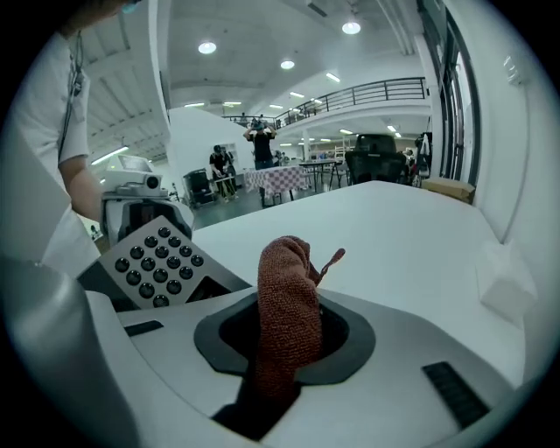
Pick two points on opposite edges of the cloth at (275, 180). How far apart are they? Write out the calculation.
Real size ~ 34.7 cm
Opposite edges: (273, 168), (277, 192)
Size in the image = sqrt((277 - 273)**2 + (192 - 168)**2) = 24 px
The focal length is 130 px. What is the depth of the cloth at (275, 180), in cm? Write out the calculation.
Depth = focal length * real size / size in the image = 130 * 34.7 / 24 = 188.0 cm
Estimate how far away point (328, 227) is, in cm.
27.7
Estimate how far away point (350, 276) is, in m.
0.160
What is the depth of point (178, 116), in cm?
246.2
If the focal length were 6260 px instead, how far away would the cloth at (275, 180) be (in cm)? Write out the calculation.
Depth = focal length * real size / size in the image = 6260 * 34.7 / 24 = 9050.9 cm
